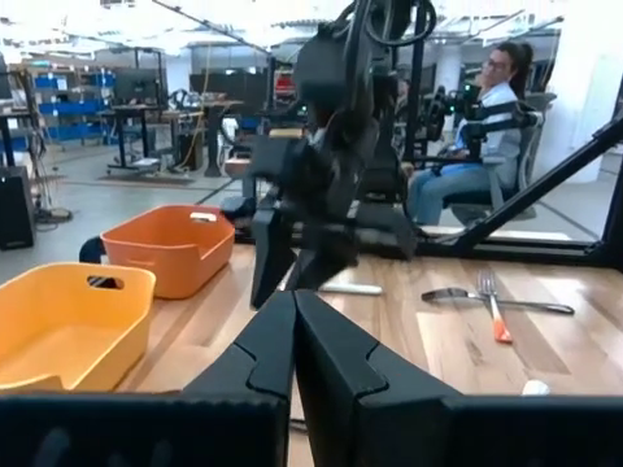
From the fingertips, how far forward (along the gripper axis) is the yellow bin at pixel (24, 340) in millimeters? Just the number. 268
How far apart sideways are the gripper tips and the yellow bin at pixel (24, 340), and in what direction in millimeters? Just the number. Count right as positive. -251
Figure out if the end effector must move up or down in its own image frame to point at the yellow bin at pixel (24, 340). down
